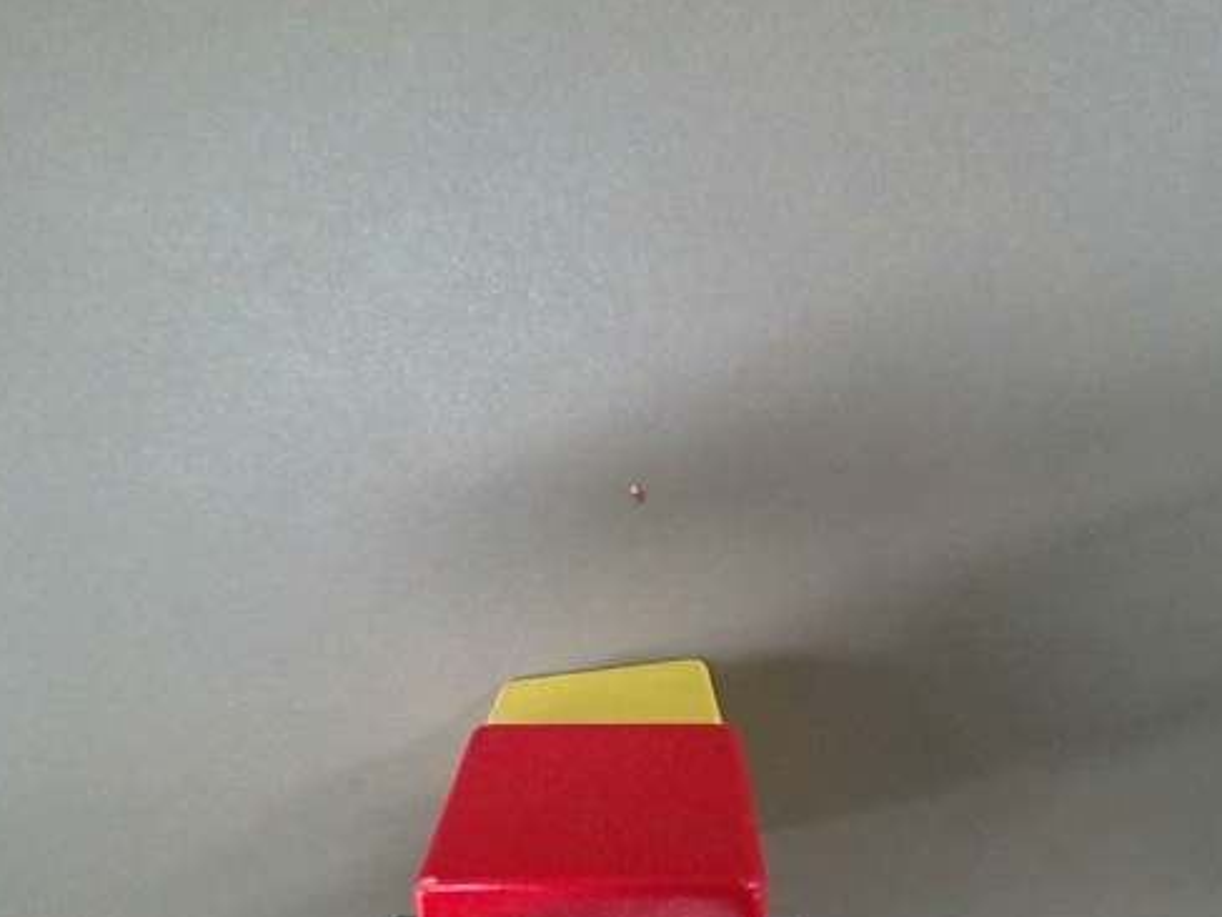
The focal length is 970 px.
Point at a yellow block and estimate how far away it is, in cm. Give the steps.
Location: (674, 692)
Edges: (502, 691), (712, 691)
Apparent size = 712 - 502 = 210 px
True size ≈ 5.0 cm
Distance = focal length × true size / apparent size = 970 × 5.0 / 210 = 23.1 cm
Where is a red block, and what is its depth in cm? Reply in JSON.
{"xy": [589, 893], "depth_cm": 13.7}
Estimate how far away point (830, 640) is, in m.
0.237
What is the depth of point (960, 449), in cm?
22.8
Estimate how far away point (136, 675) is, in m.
0.232
